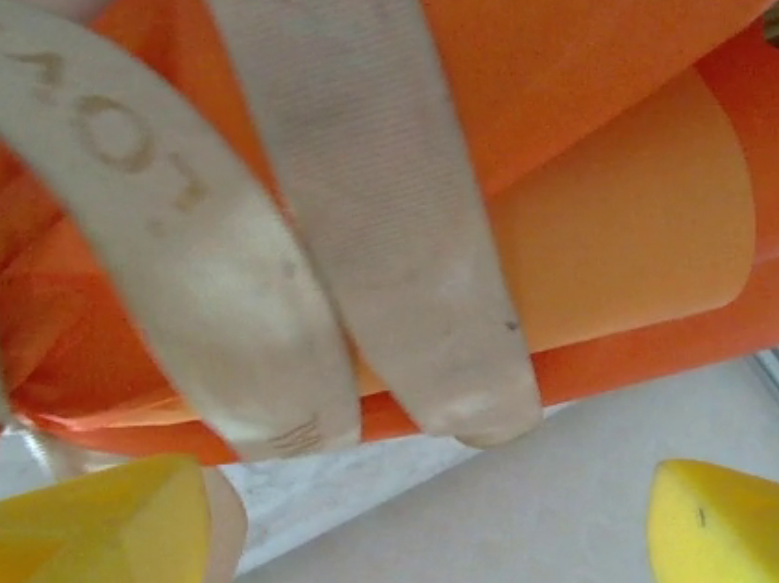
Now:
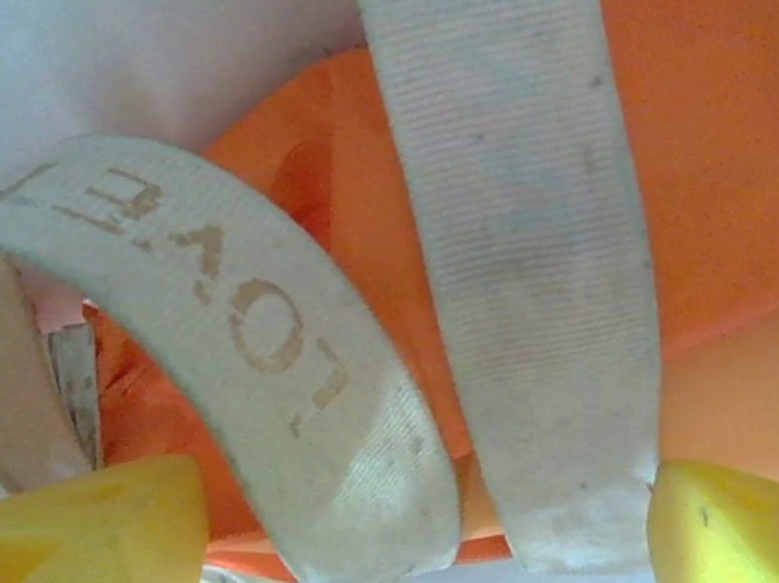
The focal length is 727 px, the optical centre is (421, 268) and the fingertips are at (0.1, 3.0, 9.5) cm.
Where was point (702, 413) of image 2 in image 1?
[540, 254]
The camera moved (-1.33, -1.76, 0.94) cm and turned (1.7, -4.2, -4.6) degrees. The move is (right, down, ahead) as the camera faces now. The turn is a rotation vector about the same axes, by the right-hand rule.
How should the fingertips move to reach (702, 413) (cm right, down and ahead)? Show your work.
Same point in image 1: (540, 254)
Lens distortion: small
With the camera's turn undone = (540, 254) rotated by (-1.7, 4.2, 4.6) degrees = (595, 287)
Shift in y = 287 - 413 = -126 px
Pixels from centre = 287 - 268 = 19 px
Depth = (focal length * move down - pixels from centre * move ahead) / shift = (727 * (-1.76) - 19 * 0.94) / (-126) = (-1279.52 - 17.86) / (-126) = -1297.38 / (-126) = 10.3 cm
Right of the camera = (x - centre x) * depth / focal length = (702 - 421) * 10.3 / 727 = 4.0 cm
Down from the camera = (y - centre y) * depth / focal length = (413 - 268) * 10.3 / 727 = 2.1 cm
From the fingertips = (right, down, depth) - fingertips = (4.0, 2.1, 10.3) - (0.1, 3.0, 9.5) = (3.9, -0.9, 0.8) cm
Between the fingers? maybe
